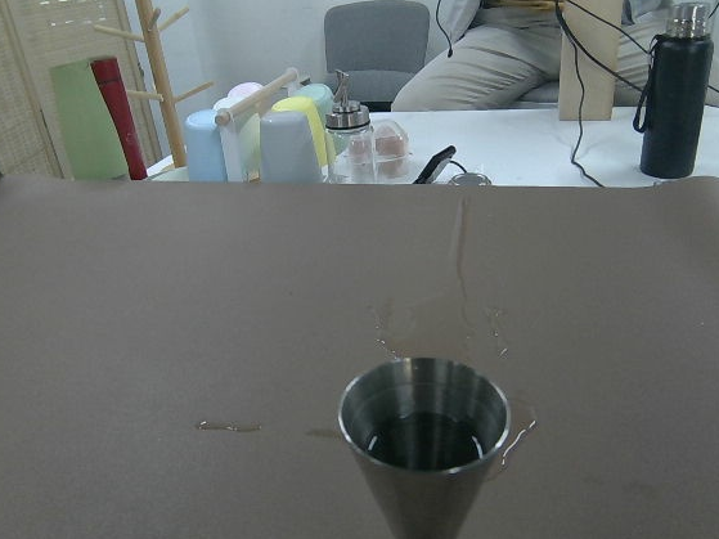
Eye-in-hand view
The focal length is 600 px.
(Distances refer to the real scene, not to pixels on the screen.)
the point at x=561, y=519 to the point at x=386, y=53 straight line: 221.1 cm
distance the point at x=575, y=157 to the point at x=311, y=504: 81.4 cm
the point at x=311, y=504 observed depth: 28.3 cm
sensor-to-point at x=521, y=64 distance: 140.4 cm
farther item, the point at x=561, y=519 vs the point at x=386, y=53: The point at x=386, y=53
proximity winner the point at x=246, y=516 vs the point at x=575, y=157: The point at x=246, y=516
